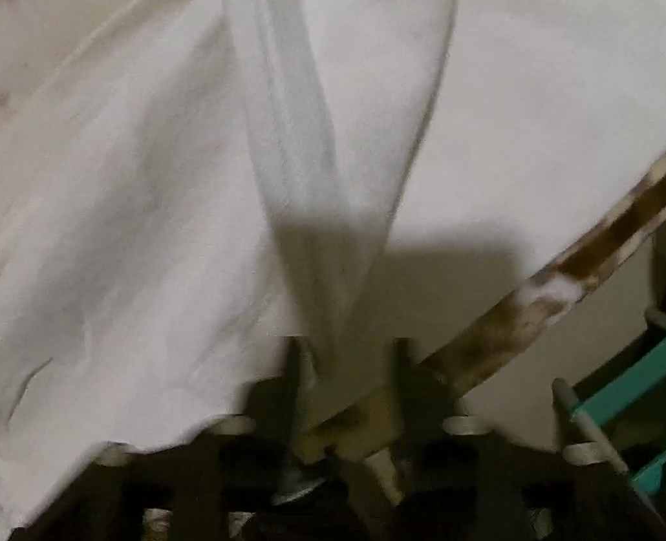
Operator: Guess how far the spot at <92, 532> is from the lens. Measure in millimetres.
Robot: 47 mm
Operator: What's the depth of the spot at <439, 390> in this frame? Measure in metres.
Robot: 0.09 m
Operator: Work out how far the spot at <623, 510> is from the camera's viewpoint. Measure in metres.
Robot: 0.05 m
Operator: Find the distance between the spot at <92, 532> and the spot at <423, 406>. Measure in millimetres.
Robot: 70 mm
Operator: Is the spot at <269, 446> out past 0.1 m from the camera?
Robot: no
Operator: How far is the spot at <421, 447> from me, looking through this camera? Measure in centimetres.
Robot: 7 cm
